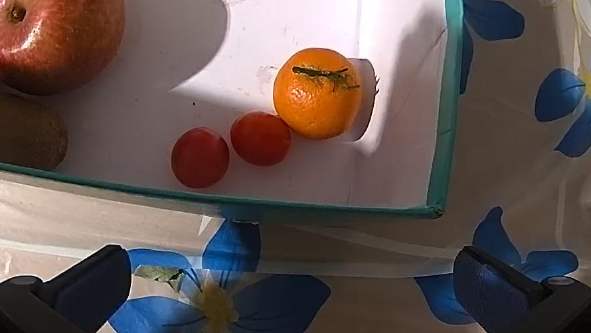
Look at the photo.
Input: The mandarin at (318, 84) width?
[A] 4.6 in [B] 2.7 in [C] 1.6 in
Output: C
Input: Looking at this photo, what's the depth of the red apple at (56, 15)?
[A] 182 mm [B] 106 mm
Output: A
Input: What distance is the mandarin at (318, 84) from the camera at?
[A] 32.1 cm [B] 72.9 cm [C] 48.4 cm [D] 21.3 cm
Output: D
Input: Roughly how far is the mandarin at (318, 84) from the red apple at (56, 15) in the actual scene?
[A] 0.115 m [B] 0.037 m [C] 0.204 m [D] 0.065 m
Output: A
